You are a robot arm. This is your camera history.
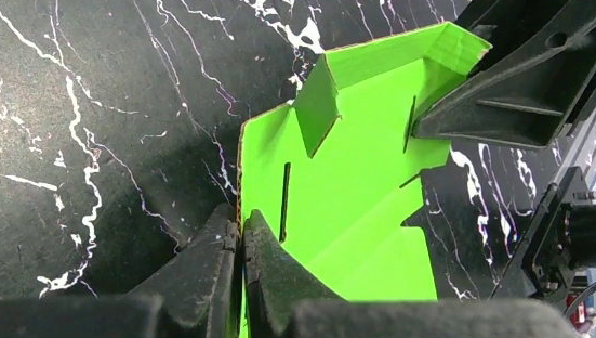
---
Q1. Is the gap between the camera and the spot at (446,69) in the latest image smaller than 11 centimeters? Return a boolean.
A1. False

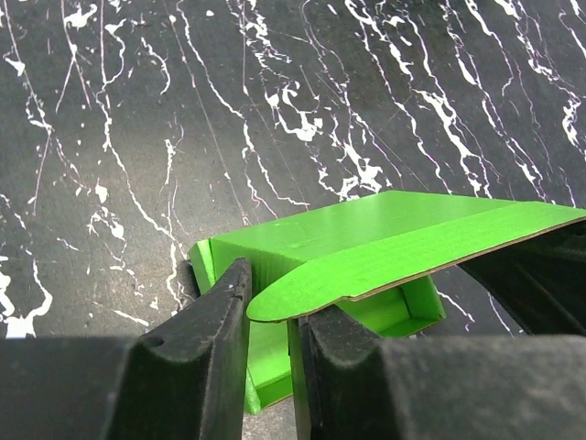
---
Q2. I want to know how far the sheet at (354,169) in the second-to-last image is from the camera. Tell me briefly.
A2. About 22.4 centimeters.

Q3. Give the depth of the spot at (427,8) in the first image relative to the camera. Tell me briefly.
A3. Maybe 37.9 centimeters.

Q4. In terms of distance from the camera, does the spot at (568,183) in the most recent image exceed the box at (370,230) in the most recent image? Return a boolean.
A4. True

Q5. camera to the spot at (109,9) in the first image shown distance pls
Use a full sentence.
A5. The spot at (109,9) in the first image shown sits about 18.4 centimeters away.

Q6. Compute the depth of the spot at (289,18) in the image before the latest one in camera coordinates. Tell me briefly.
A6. Somewhere near 26.2 centimeters.

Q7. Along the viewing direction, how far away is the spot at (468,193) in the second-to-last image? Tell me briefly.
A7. Roughly 38.3 centimeters.

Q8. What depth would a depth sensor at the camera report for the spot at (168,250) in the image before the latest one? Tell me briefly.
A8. It's 18.9 centimeters away.

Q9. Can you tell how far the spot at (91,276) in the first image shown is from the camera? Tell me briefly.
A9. Roughly 16.5 centimeters from the viewpoint.

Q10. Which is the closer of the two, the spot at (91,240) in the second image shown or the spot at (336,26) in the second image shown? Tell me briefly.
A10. It's the spot at (91,240) in the second image shown.

